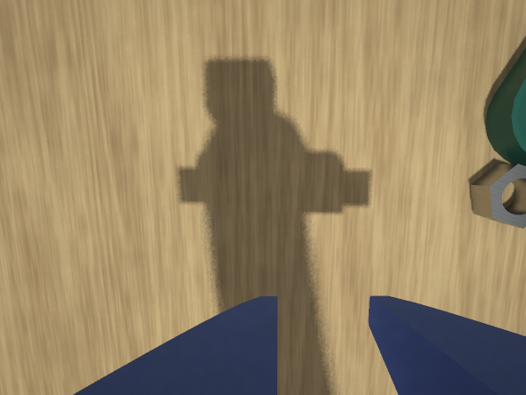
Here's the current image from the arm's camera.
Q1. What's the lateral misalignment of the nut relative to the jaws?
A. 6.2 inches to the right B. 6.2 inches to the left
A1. A.

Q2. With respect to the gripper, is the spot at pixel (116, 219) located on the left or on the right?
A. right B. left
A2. B.

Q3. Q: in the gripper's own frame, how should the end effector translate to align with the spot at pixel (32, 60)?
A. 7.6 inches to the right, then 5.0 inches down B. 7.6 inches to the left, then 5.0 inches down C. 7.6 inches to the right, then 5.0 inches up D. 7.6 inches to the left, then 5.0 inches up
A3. D.

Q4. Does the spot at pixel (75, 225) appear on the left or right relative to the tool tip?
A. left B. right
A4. A.

